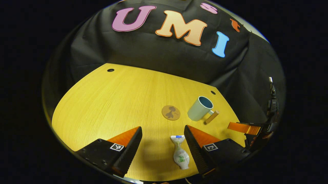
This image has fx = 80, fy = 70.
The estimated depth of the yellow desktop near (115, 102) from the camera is 28.7 cm.
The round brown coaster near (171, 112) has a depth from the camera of 32.3 cm.
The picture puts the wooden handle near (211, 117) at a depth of 26.8 cm.
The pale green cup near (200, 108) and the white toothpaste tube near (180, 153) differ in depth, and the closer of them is the white toothpaste tube.
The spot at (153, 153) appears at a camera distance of 17.6 cm.
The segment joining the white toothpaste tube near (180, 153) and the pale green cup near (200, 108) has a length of 18.9 cm.
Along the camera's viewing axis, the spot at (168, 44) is 47.6 cm out.
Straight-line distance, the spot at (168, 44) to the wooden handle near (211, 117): 55.9 cm.
